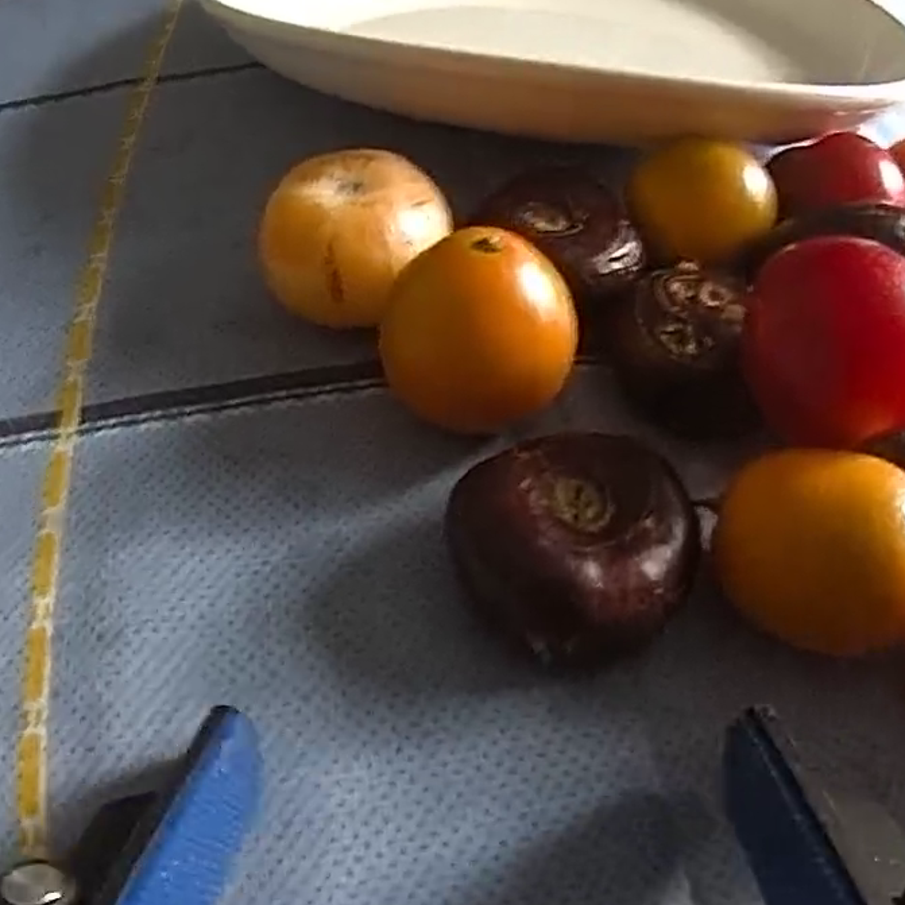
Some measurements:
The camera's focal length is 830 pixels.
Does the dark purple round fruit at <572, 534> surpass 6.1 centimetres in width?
no

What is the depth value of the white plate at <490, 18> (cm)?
28.5 centimetres

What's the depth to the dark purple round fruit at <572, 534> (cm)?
12.8 centimetres

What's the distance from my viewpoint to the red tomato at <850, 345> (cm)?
12.6 centimetres

